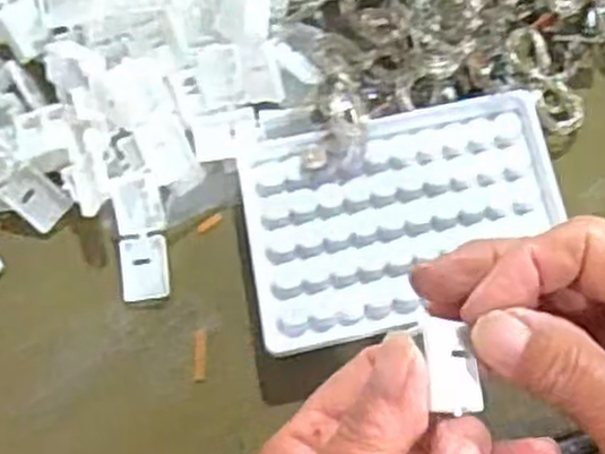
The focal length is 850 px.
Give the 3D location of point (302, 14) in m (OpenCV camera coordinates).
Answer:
(0.001, -0.098, 0.403)

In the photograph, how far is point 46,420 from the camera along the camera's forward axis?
0.355 meters

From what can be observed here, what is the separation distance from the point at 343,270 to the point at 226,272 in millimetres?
55

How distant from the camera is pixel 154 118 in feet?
1.264

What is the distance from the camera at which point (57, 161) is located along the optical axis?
39.1cm

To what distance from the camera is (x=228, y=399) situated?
13.84 inches

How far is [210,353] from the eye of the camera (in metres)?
0.361

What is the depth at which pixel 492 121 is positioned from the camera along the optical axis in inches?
14.38

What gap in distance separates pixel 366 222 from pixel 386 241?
0.012 metres

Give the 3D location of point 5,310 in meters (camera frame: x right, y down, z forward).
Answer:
(-0.126, 0.037, 0.378)

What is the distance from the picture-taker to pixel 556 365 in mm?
227

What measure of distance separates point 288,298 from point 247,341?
29 mm

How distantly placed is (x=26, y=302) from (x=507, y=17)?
25.0cm

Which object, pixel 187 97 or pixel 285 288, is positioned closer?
pixel 285 288

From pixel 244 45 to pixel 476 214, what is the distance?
124 mm

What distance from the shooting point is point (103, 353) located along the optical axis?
0.365 meters

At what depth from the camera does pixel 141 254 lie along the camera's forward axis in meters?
0.377

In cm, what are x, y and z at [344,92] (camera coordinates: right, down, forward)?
(1.9, -5.7, 36.7)
